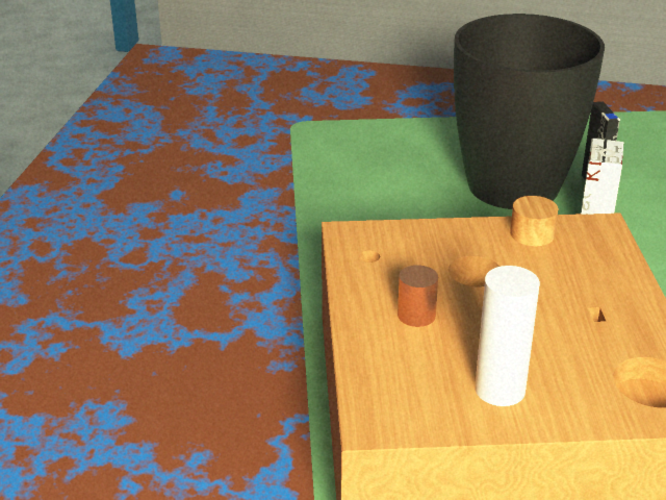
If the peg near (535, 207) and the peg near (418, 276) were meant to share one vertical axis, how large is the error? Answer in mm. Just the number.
95
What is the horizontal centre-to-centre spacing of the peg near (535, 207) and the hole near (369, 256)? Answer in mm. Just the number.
88
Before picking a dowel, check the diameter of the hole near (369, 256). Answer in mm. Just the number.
11
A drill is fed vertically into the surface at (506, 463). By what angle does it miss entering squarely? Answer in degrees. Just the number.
90
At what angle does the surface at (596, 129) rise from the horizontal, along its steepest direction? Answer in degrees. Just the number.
90
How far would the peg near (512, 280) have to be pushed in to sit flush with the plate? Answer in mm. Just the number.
56
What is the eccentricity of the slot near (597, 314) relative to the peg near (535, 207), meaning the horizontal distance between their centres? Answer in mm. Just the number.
72
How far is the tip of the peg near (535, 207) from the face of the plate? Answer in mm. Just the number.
16
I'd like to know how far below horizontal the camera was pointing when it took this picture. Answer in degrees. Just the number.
34
